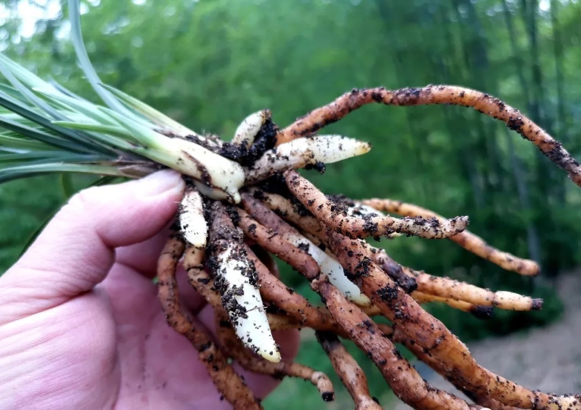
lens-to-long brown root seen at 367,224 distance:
6 in.
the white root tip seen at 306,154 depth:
7 in.
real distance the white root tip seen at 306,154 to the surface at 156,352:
4 in.
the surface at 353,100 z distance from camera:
7 in.
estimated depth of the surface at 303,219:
7 in.
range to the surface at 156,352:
8 in.
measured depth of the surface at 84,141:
7 in.
